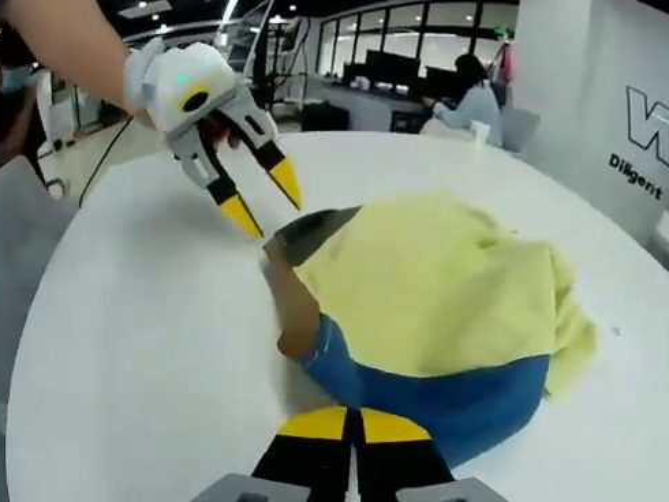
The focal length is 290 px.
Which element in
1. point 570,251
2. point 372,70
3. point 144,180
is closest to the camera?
point 570,251

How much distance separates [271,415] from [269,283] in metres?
0.113

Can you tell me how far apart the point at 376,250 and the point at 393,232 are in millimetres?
32

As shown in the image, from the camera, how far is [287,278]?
0.697 ft

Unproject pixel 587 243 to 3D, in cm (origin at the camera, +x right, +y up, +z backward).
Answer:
(45.7, 2.7, -37.6)

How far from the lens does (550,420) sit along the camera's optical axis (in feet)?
0.443

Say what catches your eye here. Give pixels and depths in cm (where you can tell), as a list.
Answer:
- brown strip [290, 303]
- white round table [139, 385]: 14.1 cm
- lettered wall [658, 139]

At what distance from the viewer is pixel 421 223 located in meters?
0.275

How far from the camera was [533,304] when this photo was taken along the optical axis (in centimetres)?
14.8

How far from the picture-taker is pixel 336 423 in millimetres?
88

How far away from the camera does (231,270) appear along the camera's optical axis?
0.239 metres

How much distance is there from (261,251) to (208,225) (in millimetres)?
82

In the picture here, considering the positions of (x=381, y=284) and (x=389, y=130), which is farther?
(x=389, y=130)

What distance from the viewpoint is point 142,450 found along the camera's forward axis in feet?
0.352

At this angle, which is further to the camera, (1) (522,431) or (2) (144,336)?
(2) (144,336)

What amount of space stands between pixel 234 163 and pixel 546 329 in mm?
484

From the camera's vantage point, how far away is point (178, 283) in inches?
8.69

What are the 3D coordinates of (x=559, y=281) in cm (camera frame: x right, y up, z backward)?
(16.8, -1.9, -16.9)
